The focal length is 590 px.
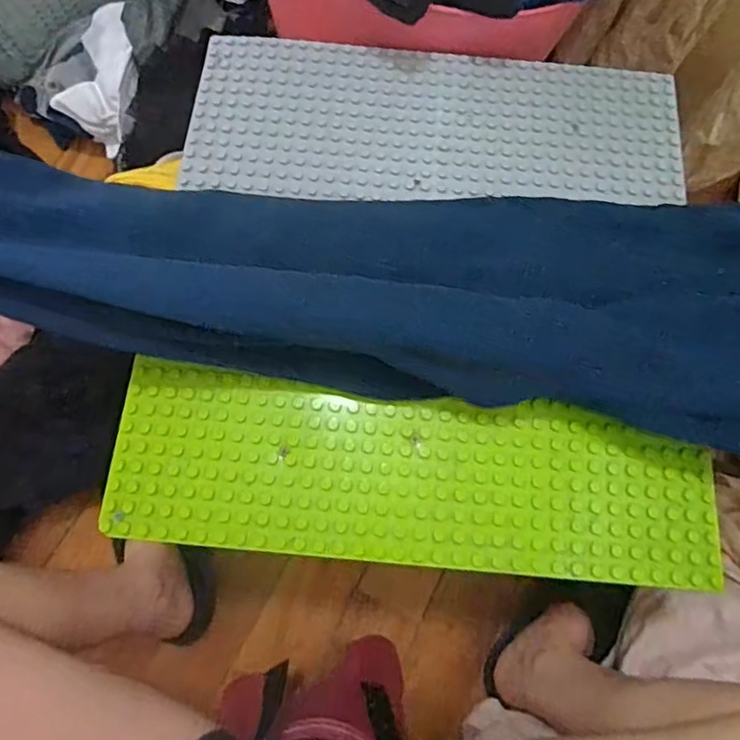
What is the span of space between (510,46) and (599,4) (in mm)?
126

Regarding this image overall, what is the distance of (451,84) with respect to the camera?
58.8 cm

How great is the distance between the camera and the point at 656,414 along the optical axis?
52.5 centimetres

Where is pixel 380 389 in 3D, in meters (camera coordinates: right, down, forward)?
(0.011, 0.011, 0.534)

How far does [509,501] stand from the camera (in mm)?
510

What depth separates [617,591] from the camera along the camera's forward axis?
751mm

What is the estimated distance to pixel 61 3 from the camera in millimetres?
817

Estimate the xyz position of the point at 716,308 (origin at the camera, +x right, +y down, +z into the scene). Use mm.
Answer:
(298, -57, 496)

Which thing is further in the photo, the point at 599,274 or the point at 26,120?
the point at 26,120

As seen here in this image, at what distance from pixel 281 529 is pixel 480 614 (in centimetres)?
40.2

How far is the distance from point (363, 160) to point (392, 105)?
0.072 metres

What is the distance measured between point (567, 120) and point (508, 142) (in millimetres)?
71

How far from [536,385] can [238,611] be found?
0.497m

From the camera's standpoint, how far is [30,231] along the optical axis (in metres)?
0.504

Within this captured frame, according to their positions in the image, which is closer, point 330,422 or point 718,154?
point 330,422

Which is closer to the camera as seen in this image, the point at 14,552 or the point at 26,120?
the point at 14,552

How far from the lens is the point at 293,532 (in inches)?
20.01

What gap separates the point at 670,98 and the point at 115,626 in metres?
0.774

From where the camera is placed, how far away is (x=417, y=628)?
798 millimetres

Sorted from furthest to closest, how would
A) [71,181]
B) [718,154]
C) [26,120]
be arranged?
[26,120] → [718,154] → [71,181]

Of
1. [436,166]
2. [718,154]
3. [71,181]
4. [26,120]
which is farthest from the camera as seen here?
[26,120]

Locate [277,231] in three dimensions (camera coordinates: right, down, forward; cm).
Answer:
(-8.9, -13.9, 56.4)

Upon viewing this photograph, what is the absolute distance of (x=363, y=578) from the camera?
0.804 m
